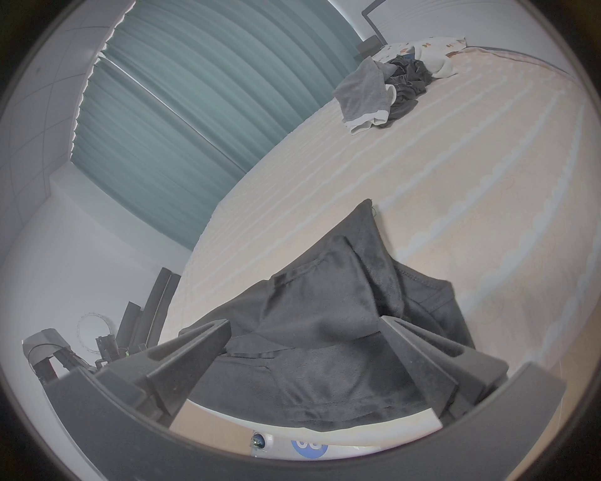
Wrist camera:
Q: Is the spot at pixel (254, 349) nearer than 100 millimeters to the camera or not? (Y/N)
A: N
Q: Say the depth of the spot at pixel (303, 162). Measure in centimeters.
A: 49.5 centimeters
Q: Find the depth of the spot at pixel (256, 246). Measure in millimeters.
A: 385 millimeters
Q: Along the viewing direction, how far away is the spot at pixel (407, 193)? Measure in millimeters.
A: 185 millimeters
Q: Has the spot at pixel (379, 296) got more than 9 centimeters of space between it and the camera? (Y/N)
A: Y
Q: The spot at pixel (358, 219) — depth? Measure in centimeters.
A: 19.9 centimeters
